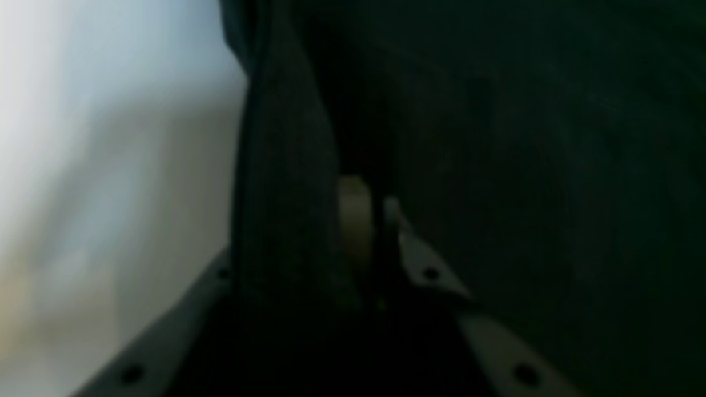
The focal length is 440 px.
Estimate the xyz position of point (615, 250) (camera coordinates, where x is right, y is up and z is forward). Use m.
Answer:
(0.099, -0.020, 0.167)

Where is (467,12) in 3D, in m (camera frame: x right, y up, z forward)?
(0.042, 0.069, 0.171)

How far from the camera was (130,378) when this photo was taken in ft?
0.200

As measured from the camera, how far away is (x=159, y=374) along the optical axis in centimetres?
6.1

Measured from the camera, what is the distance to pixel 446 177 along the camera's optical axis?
150mm

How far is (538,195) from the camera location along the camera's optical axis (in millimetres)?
161

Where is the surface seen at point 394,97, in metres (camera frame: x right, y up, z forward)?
(0.014, 0.034, 0.151)

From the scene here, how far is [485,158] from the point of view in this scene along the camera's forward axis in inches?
6.19

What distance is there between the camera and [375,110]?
149 millimetres

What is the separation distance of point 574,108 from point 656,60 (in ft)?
0.182

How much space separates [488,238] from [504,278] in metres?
0.015

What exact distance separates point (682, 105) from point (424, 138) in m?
0.126

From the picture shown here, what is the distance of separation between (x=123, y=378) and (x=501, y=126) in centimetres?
14.4

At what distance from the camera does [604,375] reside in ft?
0.508

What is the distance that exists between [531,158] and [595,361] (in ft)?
0.251

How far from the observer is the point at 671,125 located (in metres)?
0.190

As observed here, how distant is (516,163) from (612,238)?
0.159 feet

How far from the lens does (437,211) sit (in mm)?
147
